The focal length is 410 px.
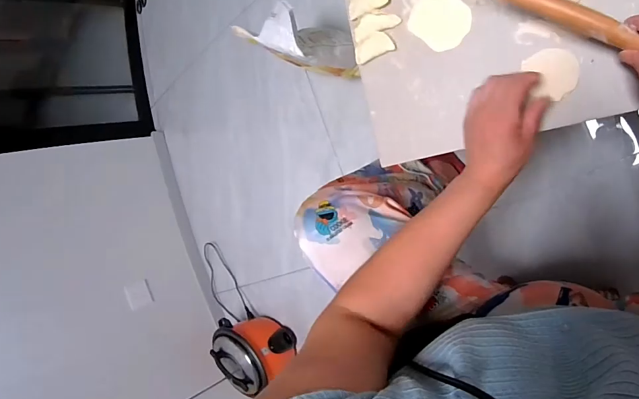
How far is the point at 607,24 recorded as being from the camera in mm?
302

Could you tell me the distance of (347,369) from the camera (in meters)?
0.325

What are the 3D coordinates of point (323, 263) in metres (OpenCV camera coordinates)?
(0.003, 0.079, 0.504)

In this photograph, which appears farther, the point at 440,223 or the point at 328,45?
the point at 328,45

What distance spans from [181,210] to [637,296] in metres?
1.544

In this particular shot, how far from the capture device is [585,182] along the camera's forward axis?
685 millimetres

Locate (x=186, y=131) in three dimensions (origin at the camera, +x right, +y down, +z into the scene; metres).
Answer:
(-0.525, -0.250, 1.515)

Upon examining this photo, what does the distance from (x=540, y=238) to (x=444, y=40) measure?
1.659ft

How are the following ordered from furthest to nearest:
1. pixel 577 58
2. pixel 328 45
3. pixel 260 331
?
pixel 260 331
pixel 328 45
pixel 577 58

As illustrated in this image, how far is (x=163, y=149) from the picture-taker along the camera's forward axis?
1.635 metres

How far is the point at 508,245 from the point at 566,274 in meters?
0.144

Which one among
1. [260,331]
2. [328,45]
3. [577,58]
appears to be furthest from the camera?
[260,331]

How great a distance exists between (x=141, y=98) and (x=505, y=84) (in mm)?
1615

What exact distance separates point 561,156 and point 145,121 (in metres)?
1.522

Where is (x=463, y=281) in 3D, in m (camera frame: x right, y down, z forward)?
(0.194, 0.116, 0.531)

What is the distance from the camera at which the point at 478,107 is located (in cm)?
40.6

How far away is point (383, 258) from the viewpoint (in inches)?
16.14

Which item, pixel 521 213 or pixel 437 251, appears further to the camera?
pixel 521 213

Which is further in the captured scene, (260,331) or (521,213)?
(260,331)

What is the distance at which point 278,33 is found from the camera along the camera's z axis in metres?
0.744

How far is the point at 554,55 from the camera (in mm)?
390

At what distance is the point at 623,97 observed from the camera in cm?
35.3

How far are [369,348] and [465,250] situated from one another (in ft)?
2.107
